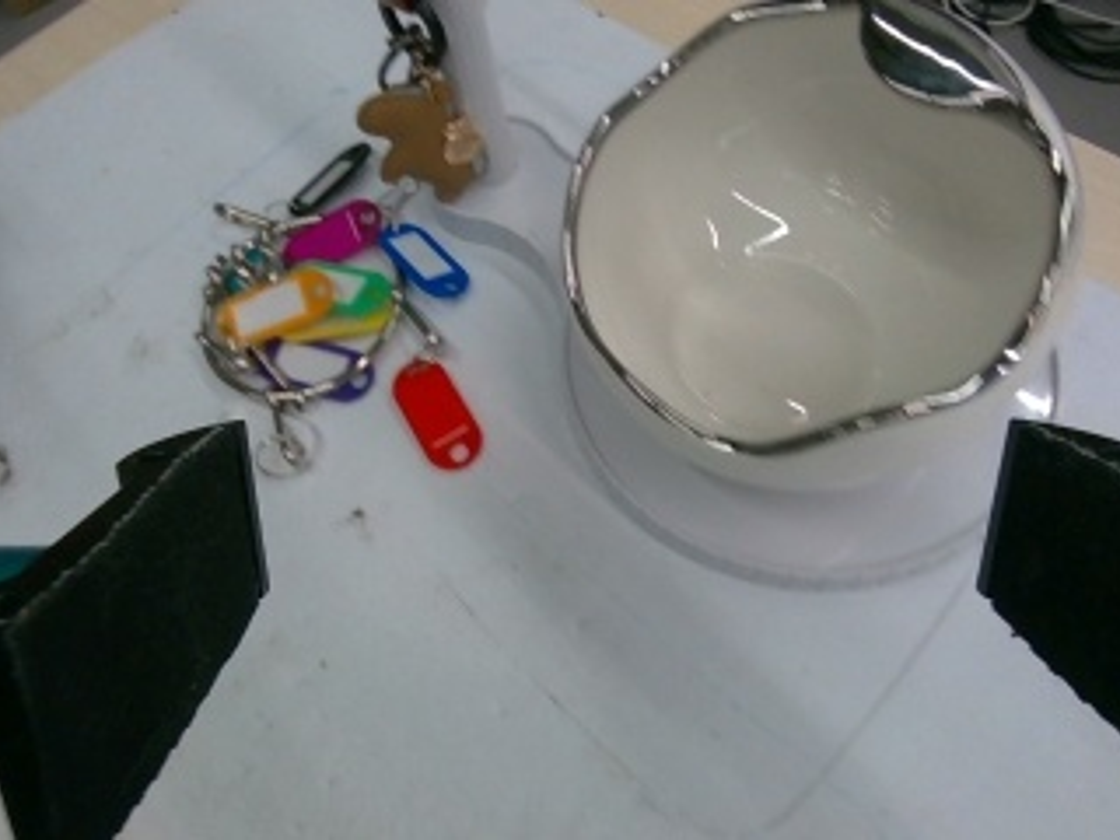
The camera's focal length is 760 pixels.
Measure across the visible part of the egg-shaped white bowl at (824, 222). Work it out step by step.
Physical size ≈ 12.3 cm
Edge pixels: (565, 246), (1076, 246)
Apparent size = 1076 - 565 = 511 px
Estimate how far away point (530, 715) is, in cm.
23.7
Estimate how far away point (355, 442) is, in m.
0.285
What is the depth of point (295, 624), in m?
0.258
